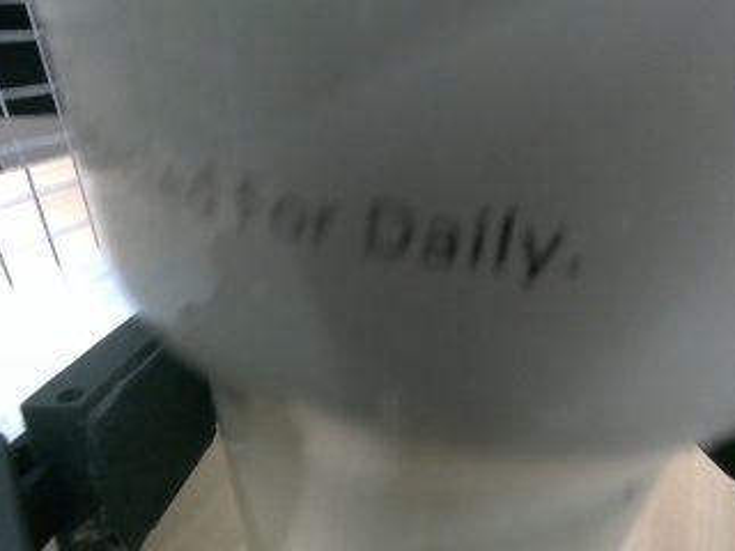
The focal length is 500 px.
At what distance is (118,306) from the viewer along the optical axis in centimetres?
26.7

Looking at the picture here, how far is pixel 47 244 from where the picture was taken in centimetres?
33.7

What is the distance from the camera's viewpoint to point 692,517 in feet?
0.62

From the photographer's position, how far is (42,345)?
0.785ft

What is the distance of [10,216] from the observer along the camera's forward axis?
1.236 ft

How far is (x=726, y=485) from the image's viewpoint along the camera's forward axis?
20.0cm

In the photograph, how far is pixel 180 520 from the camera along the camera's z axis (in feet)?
0.60

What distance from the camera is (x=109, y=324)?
9.97 inches
